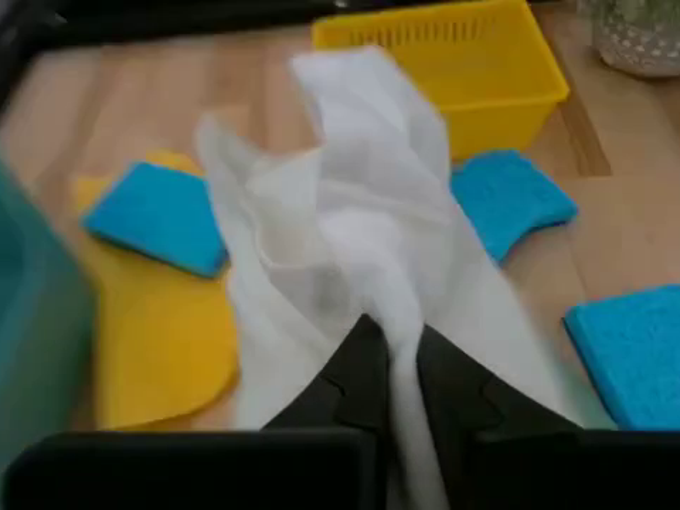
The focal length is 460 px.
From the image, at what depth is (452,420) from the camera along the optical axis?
2.42 inches

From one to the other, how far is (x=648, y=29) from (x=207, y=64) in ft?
1.148

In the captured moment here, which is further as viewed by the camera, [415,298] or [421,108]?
[421,108]

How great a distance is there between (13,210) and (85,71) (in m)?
0.280

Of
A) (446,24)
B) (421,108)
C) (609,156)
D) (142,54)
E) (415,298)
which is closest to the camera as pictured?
(415,298)

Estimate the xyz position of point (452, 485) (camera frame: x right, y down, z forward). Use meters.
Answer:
(0.016, 0.032, 0.063)

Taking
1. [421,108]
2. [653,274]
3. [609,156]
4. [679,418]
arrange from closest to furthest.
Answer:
[421,108] < [679,418] < [653,274] < [609,156]

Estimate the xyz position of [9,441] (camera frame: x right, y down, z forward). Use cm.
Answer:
(-14.1, 7.9, 19.7)

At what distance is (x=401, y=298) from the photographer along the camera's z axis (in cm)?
10.2

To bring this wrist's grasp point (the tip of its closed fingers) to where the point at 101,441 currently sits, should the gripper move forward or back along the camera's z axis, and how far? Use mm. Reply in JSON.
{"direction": "back", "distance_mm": 74}

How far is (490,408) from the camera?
62 mm

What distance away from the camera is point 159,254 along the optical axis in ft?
0.929

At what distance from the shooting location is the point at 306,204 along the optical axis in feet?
0.484

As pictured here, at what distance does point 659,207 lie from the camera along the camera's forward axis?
0.279 metres

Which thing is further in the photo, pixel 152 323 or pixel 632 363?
pixel 152 323

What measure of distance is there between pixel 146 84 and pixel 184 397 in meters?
0.295

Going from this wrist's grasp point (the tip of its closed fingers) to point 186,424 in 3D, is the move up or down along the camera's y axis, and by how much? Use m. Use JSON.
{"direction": "down", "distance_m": 0.068}

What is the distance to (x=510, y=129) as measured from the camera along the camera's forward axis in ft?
0.970

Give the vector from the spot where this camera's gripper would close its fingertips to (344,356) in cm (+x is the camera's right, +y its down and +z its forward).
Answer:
(-1.2, -0.2, -2.8)

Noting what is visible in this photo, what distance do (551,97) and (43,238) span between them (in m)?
0.286

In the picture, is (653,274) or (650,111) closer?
(653,274)

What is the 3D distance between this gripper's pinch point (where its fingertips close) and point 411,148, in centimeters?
6.0

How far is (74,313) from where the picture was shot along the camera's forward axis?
24.9cm

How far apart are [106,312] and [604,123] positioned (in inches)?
14.02

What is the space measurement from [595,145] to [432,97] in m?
0.123

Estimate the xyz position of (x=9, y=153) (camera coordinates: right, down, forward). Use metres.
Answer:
(-0.270, -0.083, 0.379)

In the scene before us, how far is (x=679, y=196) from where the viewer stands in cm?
28.2
